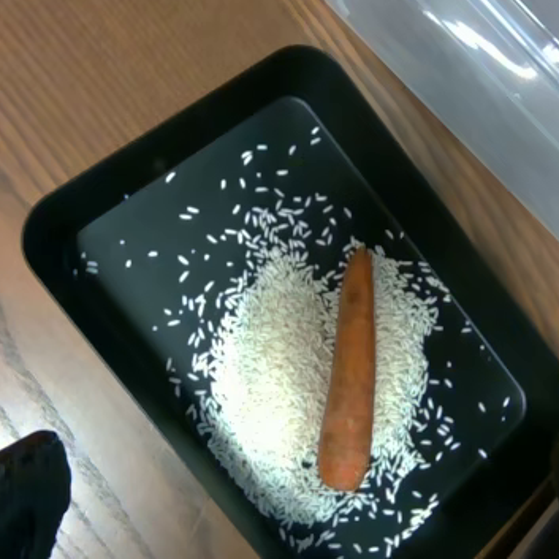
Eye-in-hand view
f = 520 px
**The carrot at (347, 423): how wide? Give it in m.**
Approximately 0.022 m.

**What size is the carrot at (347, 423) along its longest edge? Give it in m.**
Approximately 0.128 m.

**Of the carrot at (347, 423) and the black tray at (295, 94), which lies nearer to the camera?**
The carrot.

